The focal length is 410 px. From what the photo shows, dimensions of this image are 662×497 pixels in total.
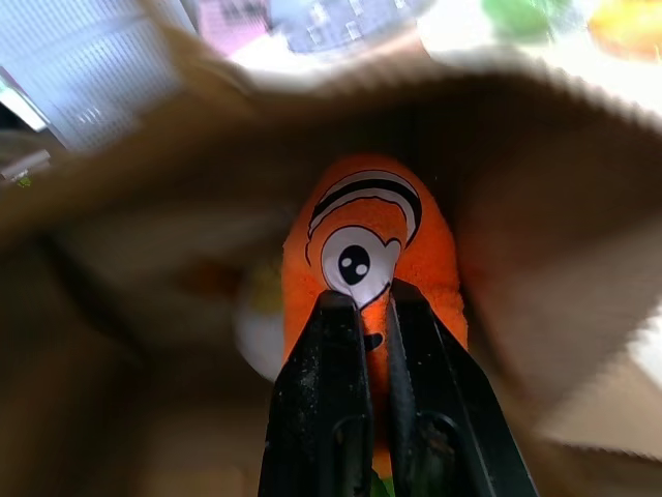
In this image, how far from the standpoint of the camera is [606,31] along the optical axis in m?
0.308

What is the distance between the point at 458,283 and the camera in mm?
108

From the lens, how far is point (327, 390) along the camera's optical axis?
0.209 ft

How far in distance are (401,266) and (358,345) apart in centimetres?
3.2

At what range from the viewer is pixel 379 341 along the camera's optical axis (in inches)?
3.28

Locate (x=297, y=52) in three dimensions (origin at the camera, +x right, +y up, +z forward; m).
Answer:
(-0.035, 0.247, 0.508)

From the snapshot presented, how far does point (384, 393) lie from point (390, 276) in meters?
0.029

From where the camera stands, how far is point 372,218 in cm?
10.2

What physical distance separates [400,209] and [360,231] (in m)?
0.012

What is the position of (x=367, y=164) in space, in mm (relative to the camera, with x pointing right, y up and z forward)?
(12, 23, 111)

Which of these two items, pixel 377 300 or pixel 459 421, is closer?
pixel 459 421

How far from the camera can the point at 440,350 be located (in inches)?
2.73

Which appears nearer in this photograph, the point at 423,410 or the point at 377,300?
the point at 423,410

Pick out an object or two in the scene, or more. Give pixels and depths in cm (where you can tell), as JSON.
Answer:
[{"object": "white toy", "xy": [258, 321]}, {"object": "orange plush toy", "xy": [383, 233], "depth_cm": 10.0}, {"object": "brown paper bag", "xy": [559, 206]}]

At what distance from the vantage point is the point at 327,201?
0.110m

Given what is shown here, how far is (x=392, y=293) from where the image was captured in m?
0.089

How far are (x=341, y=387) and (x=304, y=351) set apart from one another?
10 mm
